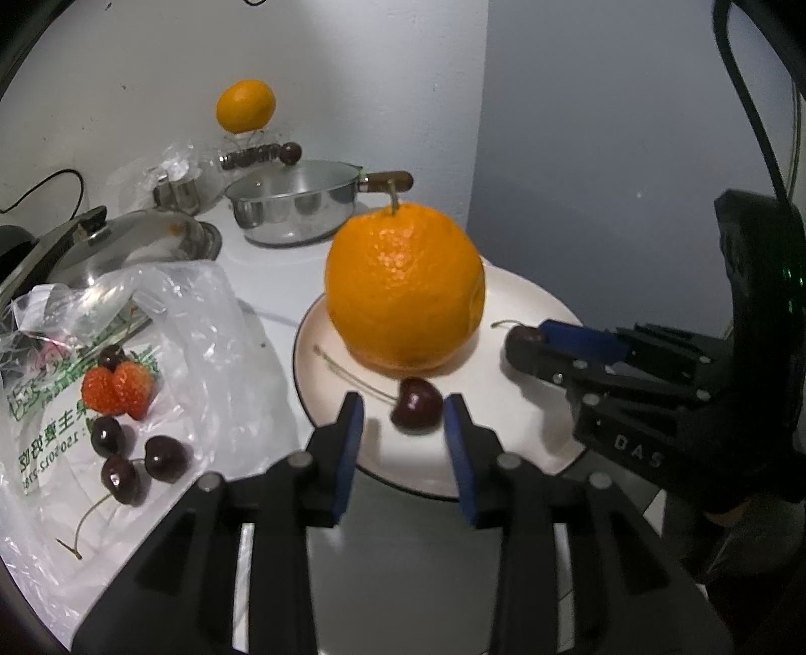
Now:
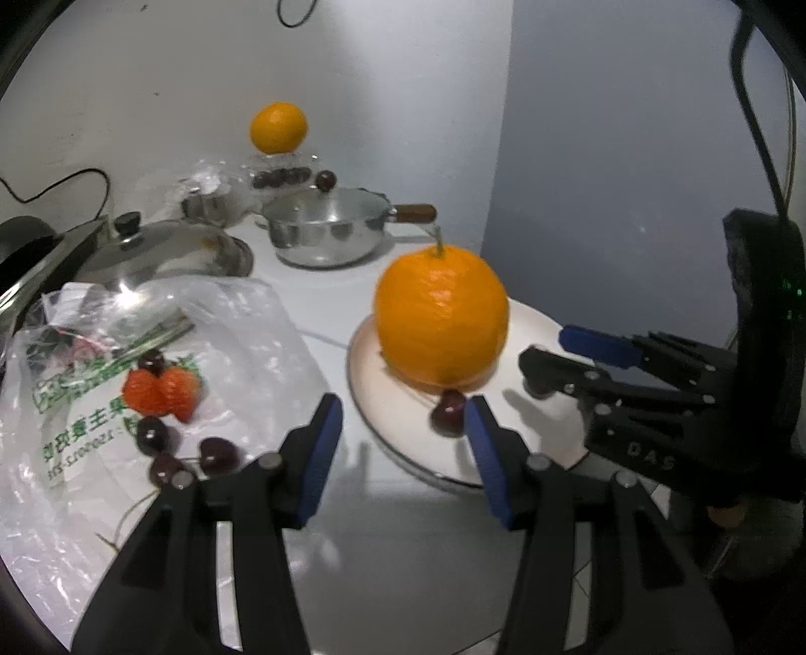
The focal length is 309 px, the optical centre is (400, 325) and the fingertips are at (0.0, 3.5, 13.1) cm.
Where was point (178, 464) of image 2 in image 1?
[129, 466]
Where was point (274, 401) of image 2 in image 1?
[210, 394]
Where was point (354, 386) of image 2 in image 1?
[298, 371]
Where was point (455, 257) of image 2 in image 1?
[411, 214]
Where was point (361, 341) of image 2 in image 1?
[314, 320]
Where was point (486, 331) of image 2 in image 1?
[452, 300]
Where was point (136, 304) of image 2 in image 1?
[94, 299]
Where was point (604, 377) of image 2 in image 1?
[593, 367]
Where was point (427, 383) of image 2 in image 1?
[387, 366]
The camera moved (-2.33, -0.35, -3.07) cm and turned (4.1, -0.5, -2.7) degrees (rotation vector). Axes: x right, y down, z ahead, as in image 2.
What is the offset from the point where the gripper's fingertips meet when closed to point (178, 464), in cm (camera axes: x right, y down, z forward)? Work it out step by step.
Same point in image 1: (129, 466)
Lens distortion: too large to triangulate
Depth: about 13.0 cm
Right of the camera: about -12.8 cm
Down from the camera: about 8.0 cm
From the fingertips = (right, down, depth) - fingertips = (-12.8, 8.0, 13.0) - (0.0, 3.5, 13.1) = (-12.8, 4.5, -0.1) cm
Between the fingers? no
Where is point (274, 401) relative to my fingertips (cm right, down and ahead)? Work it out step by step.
Same point in image 1: (210, 394)
Lens distortion: too large to triangulate
Depth: about 15.7 cm
Right of the camera: about -7.0 cm
Down from the camera: about 4.2 cm
From the fingertips = (right, down, depth) - fingertips = (-7.0, 4.2, 15.7) - (0.0, 3.5, 13.1) = (-7.0, 0.7, 2.6) cm
Between the fingers? no
